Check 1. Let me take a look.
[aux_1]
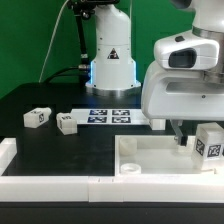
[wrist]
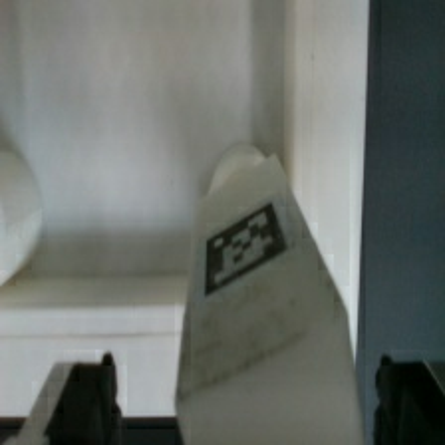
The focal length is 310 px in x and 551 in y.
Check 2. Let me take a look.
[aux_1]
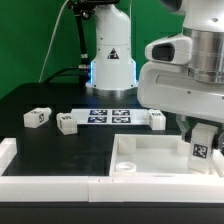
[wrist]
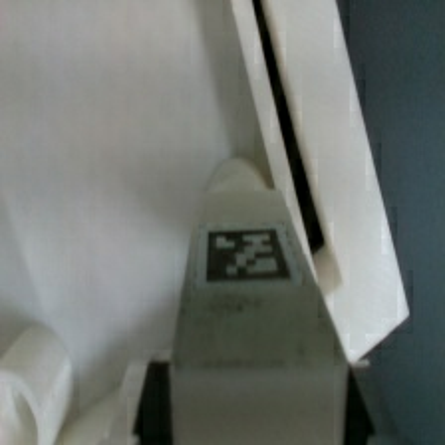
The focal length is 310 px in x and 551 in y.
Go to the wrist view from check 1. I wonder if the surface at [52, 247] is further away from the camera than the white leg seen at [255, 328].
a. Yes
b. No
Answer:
a.
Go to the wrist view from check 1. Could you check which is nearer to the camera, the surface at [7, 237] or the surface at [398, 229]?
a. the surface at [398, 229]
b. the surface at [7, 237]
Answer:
b.
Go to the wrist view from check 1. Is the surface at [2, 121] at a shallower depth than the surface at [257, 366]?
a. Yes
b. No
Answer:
b.
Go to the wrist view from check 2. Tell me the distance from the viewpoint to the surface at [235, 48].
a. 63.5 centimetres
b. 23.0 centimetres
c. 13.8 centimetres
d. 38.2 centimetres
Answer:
c.
